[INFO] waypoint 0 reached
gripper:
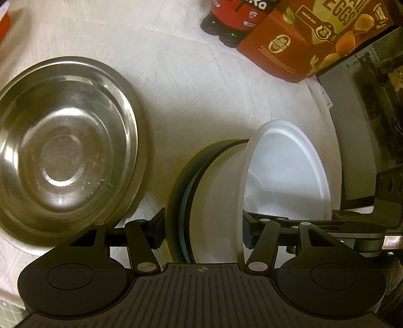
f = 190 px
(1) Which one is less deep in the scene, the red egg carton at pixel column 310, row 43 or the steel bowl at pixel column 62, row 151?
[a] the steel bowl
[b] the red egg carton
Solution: [a] the steel bowl
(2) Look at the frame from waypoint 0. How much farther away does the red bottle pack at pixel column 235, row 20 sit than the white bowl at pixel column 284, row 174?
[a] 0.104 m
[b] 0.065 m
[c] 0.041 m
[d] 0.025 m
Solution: [b] 0.065 m
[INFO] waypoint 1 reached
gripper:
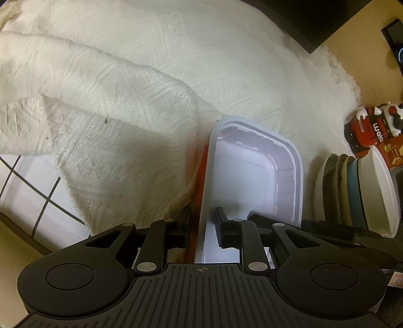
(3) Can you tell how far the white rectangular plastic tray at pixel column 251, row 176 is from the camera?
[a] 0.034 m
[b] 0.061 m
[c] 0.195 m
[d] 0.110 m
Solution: [c] 0.195 m
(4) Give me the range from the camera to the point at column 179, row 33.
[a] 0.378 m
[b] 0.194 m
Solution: [b] 0.194 m
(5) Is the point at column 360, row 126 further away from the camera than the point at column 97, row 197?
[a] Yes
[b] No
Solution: [a] Yes
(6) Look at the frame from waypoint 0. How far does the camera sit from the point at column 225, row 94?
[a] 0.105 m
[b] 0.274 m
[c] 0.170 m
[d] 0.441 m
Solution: [b] 0.274 m
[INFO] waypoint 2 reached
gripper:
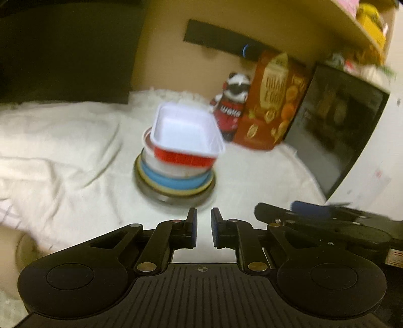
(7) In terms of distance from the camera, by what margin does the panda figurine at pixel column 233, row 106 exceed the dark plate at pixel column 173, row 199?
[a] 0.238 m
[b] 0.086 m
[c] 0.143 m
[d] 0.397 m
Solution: [a] 0.238 m
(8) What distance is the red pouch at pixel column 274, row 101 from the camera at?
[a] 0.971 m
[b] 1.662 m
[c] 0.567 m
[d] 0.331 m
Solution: [c] 0.567 m
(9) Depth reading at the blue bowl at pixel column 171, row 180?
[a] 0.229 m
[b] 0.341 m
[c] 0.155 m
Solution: [b] 0.341 m
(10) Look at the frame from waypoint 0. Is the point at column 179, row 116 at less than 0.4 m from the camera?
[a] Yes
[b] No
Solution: [a] Yes
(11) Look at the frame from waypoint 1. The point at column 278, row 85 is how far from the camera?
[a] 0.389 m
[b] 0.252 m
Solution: [b] 0.252 m
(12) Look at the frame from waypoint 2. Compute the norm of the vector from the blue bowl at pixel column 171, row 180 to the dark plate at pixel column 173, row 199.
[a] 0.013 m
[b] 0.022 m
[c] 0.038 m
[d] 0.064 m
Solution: [c] 0.038 m
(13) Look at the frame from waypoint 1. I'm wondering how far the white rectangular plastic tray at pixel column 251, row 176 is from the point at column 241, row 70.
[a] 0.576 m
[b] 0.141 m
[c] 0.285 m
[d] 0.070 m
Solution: [b] 0.141 m
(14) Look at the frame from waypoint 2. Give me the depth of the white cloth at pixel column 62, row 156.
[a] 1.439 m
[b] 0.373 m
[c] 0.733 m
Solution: [b] 0.373 m
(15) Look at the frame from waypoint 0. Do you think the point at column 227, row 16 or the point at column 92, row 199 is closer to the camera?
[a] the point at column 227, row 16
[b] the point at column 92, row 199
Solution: [b] the point at column 92, row 199
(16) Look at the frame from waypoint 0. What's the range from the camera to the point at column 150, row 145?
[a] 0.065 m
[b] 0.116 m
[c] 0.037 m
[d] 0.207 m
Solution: [d] 0.207 m
